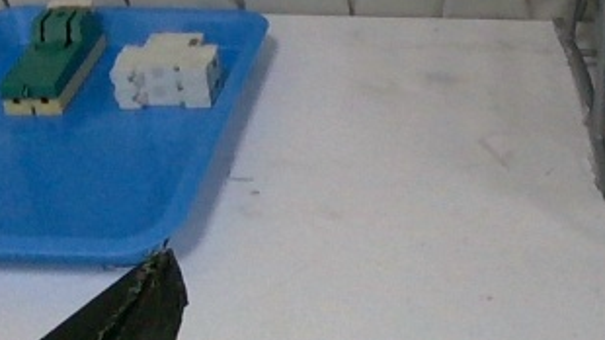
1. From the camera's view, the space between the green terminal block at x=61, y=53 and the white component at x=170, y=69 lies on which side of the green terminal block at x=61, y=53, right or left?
right
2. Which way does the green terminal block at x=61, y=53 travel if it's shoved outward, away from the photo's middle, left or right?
left
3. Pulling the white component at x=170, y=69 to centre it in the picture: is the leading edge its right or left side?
right
